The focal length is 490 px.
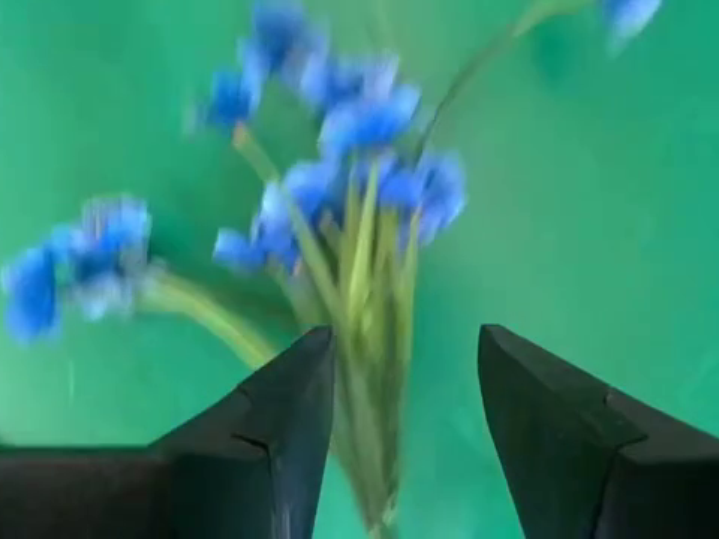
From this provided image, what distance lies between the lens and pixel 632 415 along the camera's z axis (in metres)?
0.06

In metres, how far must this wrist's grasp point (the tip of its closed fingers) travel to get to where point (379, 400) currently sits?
0.11

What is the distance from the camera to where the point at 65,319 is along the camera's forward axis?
0.22 meters

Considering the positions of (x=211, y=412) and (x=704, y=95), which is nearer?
(x=211, y=412)

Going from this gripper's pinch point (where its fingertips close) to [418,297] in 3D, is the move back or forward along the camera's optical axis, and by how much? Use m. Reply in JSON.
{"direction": "forward", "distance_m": 0.105}

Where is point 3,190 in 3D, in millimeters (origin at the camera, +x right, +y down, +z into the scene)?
(-161, -36, 217)

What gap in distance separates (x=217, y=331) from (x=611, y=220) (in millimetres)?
181

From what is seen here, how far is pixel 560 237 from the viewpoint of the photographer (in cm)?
21.1

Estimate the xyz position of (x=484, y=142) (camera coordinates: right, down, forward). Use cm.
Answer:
(5.4, -5.5, 20.9)

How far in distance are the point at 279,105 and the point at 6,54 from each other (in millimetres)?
125

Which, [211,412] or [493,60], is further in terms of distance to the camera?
[493,60]

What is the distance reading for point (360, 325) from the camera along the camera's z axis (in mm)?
203

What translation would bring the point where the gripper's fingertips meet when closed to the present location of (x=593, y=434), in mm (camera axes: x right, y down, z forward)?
(20, 4, -46)

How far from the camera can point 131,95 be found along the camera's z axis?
212 millimetres

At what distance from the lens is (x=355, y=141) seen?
193mm

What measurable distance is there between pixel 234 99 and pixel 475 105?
0.10m

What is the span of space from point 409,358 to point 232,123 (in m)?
0.13

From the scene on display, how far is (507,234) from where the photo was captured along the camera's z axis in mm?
212

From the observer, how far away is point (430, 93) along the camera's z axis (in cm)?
20.8

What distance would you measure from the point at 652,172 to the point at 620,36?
0.06 meters

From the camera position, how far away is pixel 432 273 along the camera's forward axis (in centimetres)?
21.4

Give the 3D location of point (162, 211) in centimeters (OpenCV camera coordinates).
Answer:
(-8.8, -2.6, 21.5)

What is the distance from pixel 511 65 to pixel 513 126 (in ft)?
0.09

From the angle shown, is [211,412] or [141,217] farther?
[141,217]

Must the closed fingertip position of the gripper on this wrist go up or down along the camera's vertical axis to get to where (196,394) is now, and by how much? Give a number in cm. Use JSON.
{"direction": "down", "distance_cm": 4.0}
